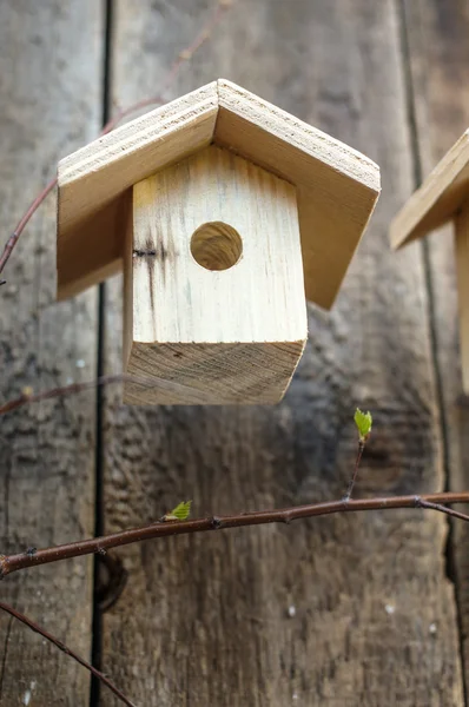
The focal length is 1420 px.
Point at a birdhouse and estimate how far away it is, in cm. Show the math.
Pixel: (213, 239)
Opposite edges: (157, 402), (263, 100)
Apparent size = √((263 − 157)² + (402 − 100)²) = 320 px
Real size ≈ 9.0 cm
Depth = focal length × real size / apparent size = 1420 × 9.0 / 320 = 39.9 cm
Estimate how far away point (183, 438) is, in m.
0.464
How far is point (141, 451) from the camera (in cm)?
46.0
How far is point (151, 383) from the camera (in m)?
0.402
